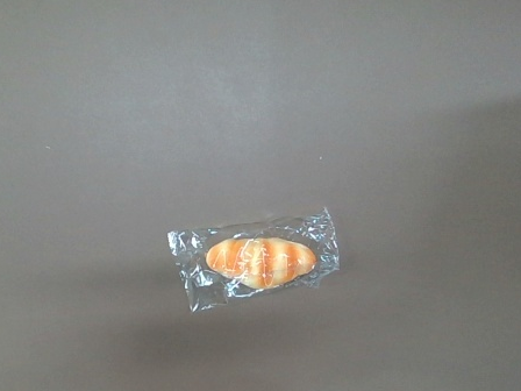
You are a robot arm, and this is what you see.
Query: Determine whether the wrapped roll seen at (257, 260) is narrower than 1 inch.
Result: nope
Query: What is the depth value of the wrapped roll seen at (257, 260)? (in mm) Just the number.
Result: 556
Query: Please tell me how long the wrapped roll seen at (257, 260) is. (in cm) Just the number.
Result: 20.1
